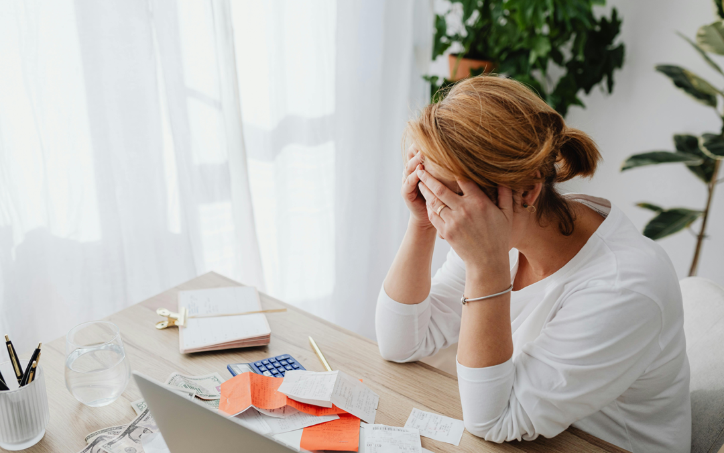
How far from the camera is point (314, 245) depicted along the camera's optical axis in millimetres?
2164

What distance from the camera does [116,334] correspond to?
2.93ft

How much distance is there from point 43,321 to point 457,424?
45.5 inches

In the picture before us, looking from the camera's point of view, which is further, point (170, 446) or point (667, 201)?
point (667, 201)

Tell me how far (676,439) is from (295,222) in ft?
4.92

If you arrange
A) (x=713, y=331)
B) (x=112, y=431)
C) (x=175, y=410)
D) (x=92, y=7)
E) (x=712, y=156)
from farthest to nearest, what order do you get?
(x=712, y=156) > (x=92, y=7) > (x=713, y=331) > (x=112, y=431) > (x=175, y=410)

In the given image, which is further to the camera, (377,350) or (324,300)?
(324,300)

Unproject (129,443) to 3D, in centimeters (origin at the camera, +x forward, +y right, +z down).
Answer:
(79, -37, 35)

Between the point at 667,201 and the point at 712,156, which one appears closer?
the point at 712,156

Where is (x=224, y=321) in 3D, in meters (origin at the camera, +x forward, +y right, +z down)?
(1.12, -0.31, 0.21)

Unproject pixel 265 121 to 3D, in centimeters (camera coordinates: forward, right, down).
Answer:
(185, -36, -39)

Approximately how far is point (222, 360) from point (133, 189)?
720 mm

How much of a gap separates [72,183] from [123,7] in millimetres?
499

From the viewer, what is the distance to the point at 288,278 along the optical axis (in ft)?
6.96

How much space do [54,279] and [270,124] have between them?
884 millimetres

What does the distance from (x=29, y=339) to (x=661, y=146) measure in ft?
8.52

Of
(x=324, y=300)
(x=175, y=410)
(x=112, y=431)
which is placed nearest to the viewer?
(x=175, y=410)

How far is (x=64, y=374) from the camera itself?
3.10 ft

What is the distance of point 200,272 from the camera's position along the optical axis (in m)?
1.75

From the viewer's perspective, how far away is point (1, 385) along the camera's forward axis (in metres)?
0.76

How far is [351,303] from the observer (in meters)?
2.37

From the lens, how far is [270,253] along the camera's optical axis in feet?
6.68

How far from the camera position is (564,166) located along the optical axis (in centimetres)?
101
